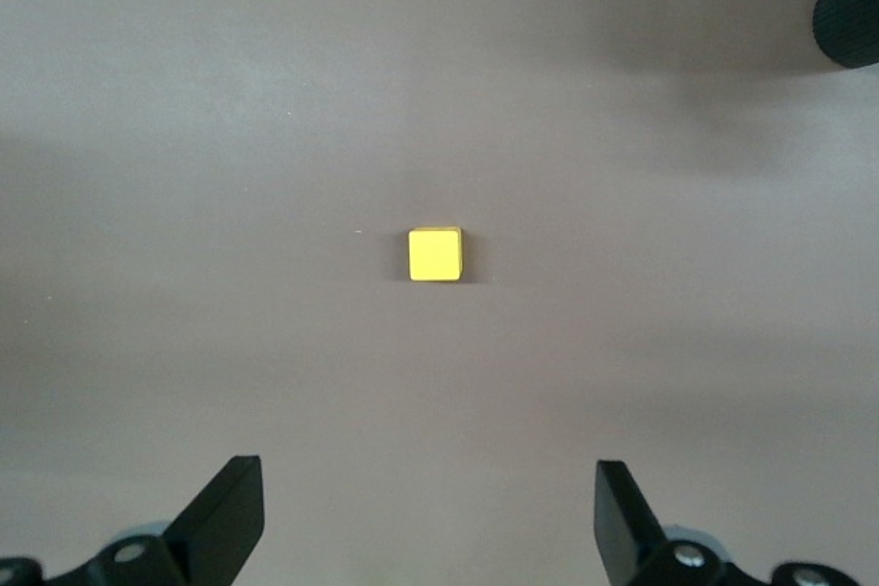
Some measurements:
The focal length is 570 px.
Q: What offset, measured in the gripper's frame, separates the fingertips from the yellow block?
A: The fingertips need to go 2.3 centimeters to the left, 3.3 centimeters up and 40.8 centimeters forward.
